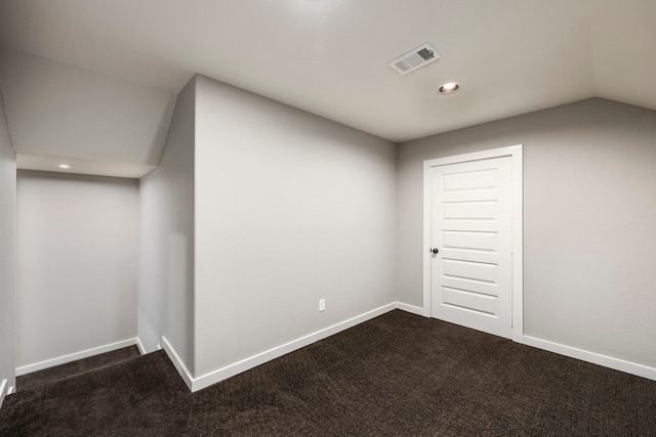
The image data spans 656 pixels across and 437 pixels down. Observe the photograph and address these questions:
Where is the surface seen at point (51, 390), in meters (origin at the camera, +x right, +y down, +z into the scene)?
(-2.09, 1.30, 2.02)

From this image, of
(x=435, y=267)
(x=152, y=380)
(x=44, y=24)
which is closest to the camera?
(x=44, y=24)

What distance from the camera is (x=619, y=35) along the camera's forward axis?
1.52 meters

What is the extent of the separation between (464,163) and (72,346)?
19.0ft

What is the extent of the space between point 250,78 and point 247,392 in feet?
8.15

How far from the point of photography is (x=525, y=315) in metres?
2.87

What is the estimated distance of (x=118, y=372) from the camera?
228cm

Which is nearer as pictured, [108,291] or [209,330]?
[209,330]

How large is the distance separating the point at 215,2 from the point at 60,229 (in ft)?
12.8

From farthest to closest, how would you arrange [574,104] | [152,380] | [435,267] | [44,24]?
[435,267] → [574,104] → [152,380] → [44,24]

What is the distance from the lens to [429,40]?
5.57 feet

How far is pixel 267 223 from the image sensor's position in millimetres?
2496

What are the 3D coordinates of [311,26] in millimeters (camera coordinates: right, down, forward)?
(-100, -1144, 1585)

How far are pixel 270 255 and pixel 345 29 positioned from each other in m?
1.87

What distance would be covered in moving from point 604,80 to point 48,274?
6.27 metres

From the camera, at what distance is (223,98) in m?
2.25

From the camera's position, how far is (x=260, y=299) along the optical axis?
246 cm

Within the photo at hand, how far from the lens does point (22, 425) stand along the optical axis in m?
1.69

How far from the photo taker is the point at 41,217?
346 centimetres

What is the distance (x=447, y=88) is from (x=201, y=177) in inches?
86.6

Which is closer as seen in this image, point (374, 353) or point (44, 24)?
point (44, 24)

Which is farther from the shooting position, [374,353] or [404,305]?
[404,305]

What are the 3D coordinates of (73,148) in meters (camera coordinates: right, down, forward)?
(-2.25, -0.61, 2.36)
